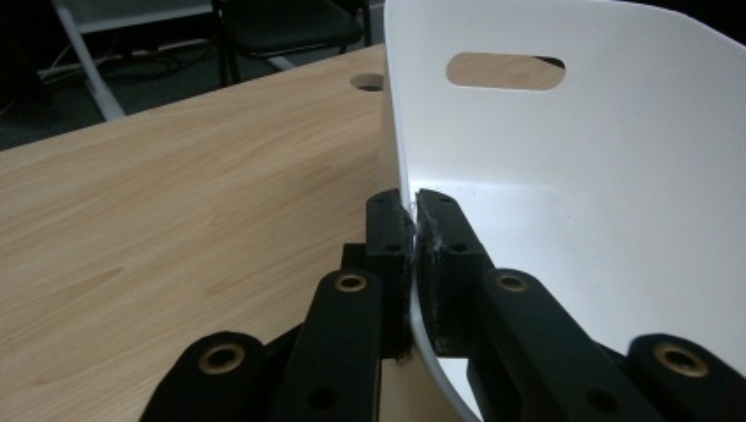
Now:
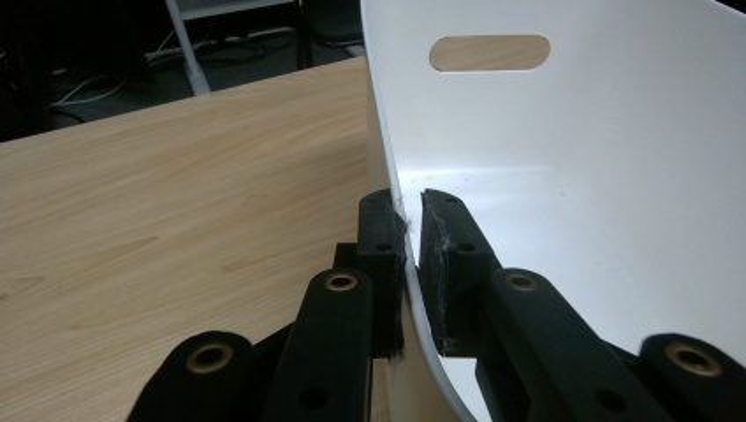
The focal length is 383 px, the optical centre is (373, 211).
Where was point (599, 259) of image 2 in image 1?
[560, 237]
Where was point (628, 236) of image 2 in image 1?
[581, 214]
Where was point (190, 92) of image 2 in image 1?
[98, 112]
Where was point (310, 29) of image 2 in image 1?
[233, 40]
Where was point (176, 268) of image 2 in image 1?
[151, 299]
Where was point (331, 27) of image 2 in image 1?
[254, 37]
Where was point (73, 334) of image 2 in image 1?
[38, 391]
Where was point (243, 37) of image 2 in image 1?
[153, 51]
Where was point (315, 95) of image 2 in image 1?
[265, 107]
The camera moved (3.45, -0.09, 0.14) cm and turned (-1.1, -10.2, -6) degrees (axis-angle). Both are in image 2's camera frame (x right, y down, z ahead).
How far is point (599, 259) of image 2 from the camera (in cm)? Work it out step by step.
Same point in image 1: (560, 237)
Lens distortion: small
Without the rotation = (560, 237) rotated by (1.1, 10.2, 6) degrees = (649, 258)
Parallax in x = 649 - 599 = 50 px
Pixels from centre = 649 - 373 = 276 px
Depth = (focal length × move right - pixels from centre × move ahead) / parallax = (383 × 3.45 - 276 × 0.14) / 50 = (1321.35 - 38.64) / 50 = 1282.71 / 50 = 25.7 cm
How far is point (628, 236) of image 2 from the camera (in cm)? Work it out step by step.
Same point in image 1: (581, 214)
Lens distortion: small
Without the rotation = (581, 214) rotated by (1.1, 10.2, 6) degrees = (678, 235)
Parallax in x = 678 - 628 = 50 px
Pixels from centre = 678 - 373 = 305 px
Depth = (focal length × move right - pixels from centre × move ahead) / parallax = (383 × 3.45 - 305 × 0.14) / 50 = (1321.35 - 42.7) / 50 = 1278.65 / 50 = 25.6 cm
